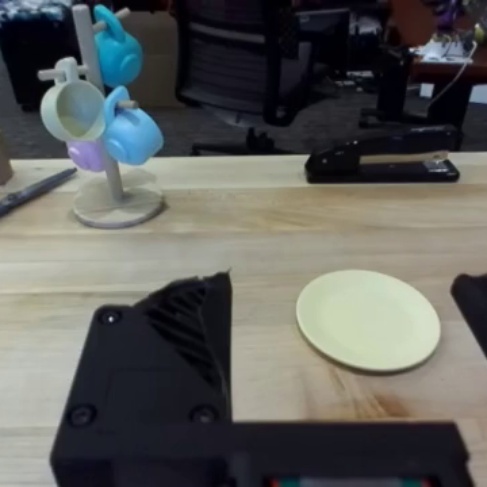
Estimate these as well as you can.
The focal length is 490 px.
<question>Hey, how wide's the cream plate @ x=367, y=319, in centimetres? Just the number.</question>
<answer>11.5</answer>
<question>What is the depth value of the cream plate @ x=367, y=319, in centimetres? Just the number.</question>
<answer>40.7</answer>
